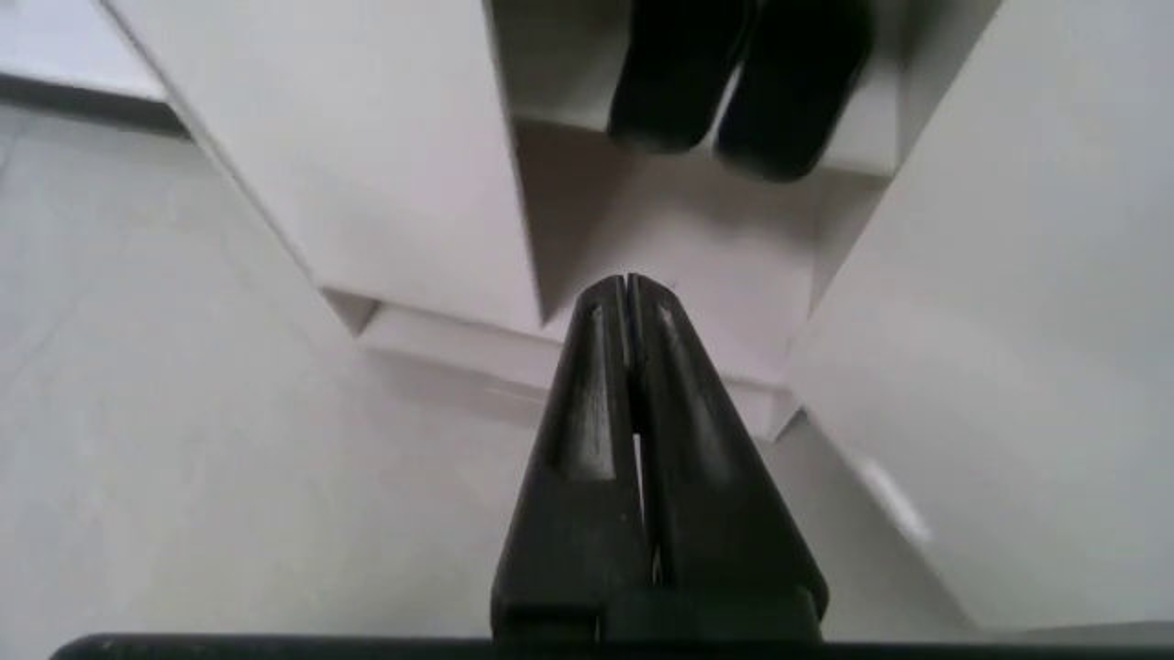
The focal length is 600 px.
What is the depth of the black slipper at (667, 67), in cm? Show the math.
Real span ≈ 8.6 cm
Edge pixels: (626, 59), (727, 80)
Apparent span = √((727 - 626)² + (80 - 59)²) = 103 px
Depth = focal length · real span / apparent span = 600 · 8.6 / 103 = 50.1 cm
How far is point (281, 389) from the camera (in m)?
0.846
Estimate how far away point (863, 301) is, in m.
0.475
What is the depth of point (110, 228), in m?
0.991
